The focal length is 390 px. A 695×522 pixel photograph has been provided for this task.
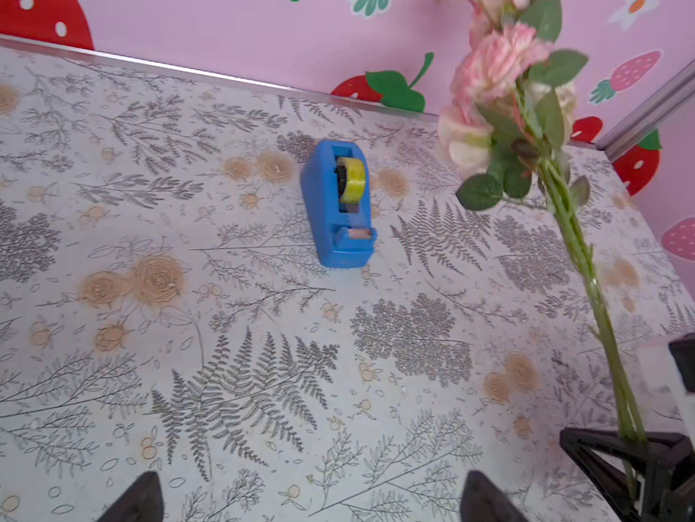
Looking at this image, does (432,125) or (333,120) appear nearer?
(333,120)

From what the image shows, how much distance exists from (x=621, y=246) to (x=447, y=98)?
1.038 ft

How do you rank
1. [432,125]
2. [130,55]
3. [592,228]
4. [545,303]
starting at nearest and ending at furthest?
[130,55] < [545,303] < [432,125] < [592,228]

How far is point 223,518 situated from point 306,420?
83 mm

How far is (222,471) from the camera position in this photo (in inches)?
10.47

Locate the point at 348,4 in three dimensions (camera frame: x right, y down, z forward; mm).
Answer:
(-1, -258, 424)

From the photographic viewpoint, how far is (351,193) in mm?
373

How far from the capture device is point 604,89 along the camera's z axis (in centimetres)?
65.6

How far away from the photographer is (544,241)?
1.715 feet

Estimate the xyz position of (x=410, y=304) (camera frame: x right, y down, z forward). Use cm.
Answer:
(6.1, 4.1, 39.4)

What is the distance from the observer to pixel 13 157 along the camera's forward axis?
12.02 inches

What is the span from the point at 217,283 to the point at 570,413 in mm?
364

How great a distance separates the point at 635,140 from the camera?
0.719 meters

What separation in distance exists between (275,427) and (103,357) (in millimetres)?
134

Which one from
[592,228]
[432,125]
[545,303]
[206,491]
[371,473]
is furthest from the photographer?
[592,228]

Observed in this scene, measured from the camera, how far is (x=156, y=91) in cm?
39.5

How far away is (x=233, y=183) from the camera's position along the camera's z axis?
0.378m

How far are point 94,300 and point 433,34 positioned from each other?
1.500 feet

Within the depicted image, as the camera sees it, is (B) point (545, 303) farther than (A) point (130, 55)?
Yes

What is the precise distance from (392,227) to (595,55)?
42.1 centimetres

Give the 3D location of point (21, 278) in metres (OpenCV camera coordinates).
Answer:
(-0.239, 0.012, 0.269)

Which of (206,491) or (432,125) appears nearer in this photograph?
(206,491)

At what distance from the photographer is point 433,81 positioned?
1.792ft
